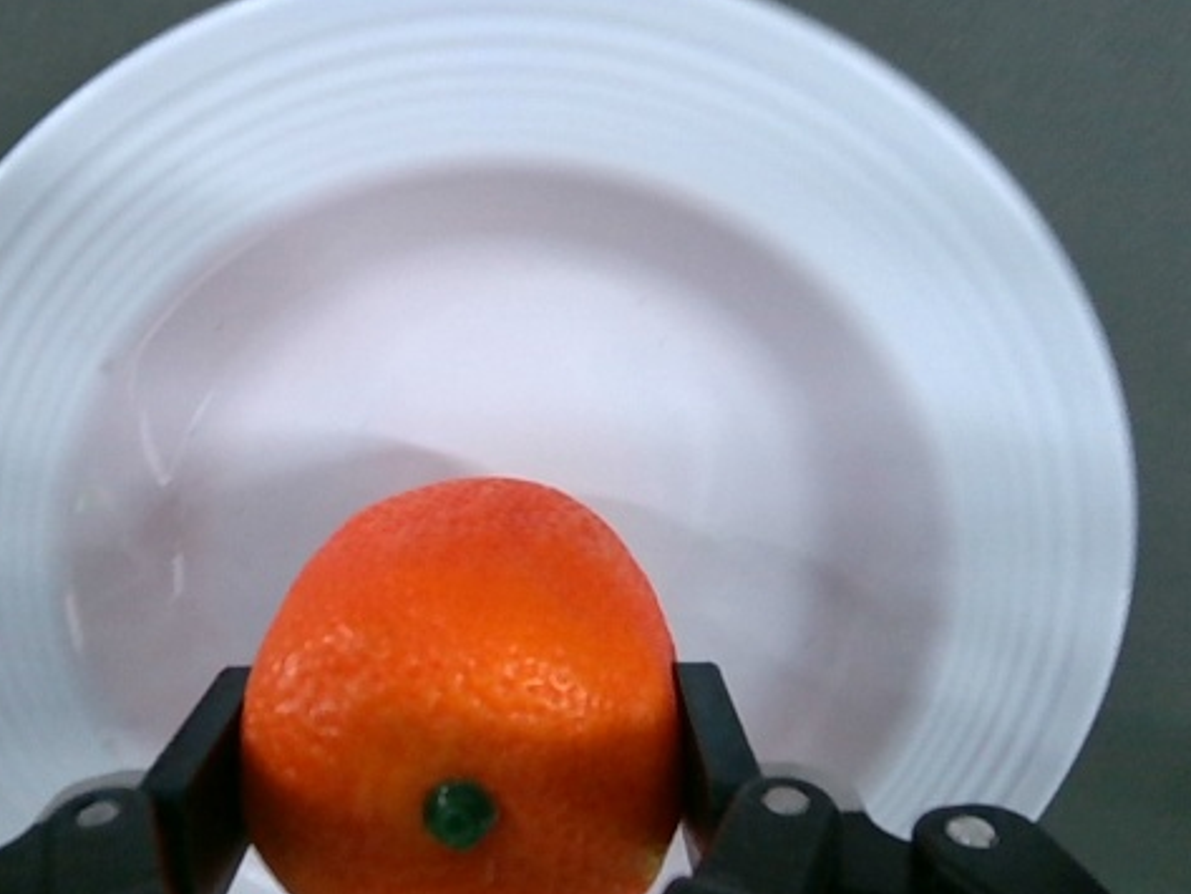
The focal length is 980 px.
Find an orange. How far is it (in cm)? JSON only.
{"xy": [462, 774], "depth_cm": 11.9}
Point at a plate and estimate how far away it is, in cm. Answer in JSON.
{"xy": [572, 220], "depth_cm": 17.8}
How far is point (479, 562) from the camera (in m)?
0.134
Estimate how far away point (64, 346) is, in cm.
17.6
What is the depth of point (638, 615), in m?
0.140
